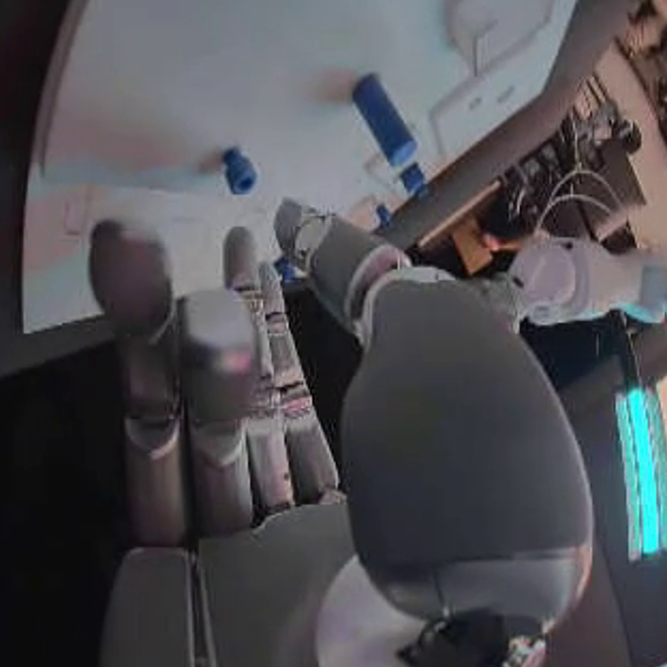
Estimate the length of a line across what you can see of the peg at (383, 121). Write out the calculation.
Physical span ≈ 4.5 cm
Opposite edges: (359, 80), (408, 163)
Apparent span = sqrt((408 - 359)^2 + (163 - 80)^2) = 96 px
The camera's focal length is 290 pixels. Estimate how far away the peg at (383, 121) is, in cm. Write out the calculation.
Distance = focal length * physical span / apparent span = 290 * 4.5 / 96 = 13.6 cm
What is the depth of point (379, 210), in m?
0.294
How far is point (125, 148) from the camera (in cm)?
8.4
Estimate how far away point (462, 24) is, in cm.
12.0
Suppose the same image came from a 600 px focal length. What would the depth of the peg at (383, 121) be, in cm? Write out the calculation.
Distance = focal length * physical span / apparent span = 600 * 4.5 / 96 = 28.1 cm
